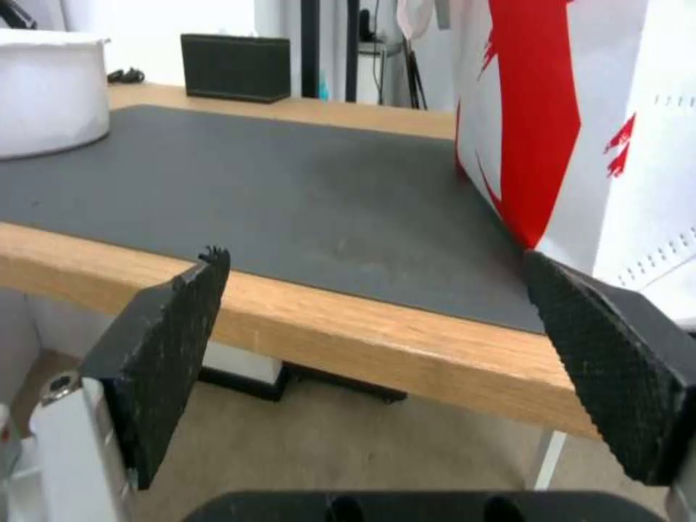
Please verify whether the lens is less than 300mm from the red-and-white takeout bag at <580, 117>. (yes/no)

yes

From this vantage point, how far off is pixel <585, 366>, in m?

0.096m

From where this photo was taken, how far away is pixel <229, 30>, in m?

0.844m

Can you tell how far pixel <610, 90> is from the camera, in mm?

177mm

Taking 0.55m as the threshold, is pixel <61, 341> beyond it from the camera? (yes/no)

yes

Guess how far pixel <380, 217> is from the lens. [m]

0.319m

